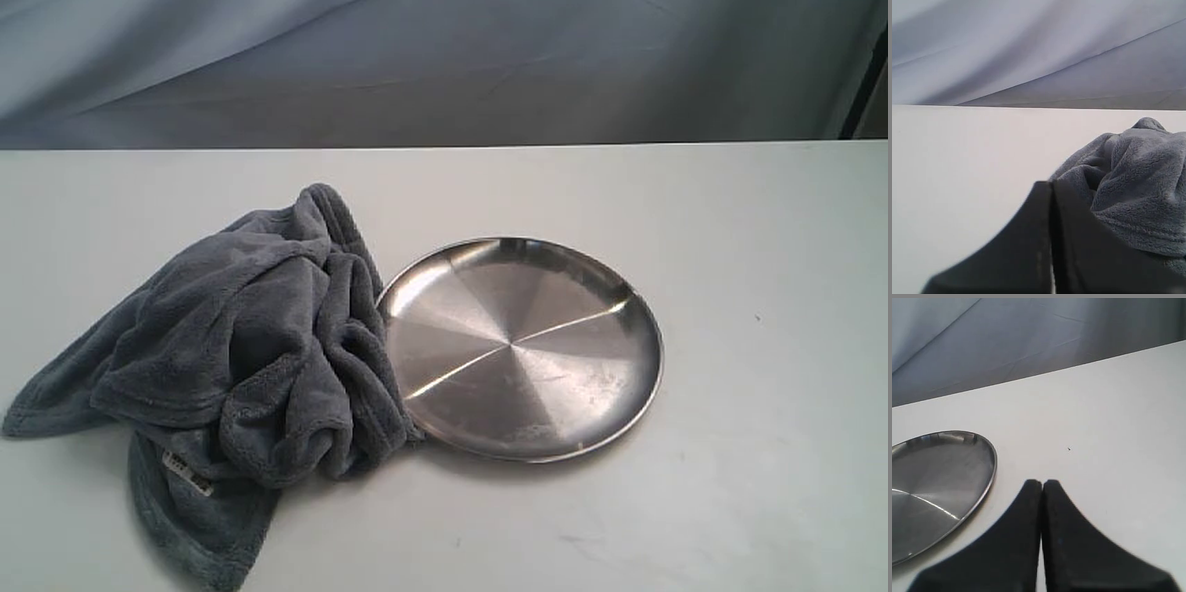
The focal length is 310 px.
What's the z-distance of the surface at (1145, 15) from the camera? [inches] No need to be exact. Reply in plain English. Around 39 in.
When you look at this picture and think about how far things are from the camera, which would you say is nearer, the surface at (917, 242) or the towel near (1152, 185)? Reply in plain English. I'd say the towel near (1152, 185).
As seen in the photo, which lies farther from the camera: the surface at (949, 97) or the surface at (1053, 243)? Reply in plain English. The farther one is the surface at (949, 97).
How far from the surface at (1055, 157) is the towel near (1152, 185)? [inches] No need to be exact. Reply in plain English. I get 9 in.
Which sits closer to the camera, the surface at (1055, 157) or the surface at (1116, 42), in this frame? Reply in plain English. The surface at (1055, 157) is closer.
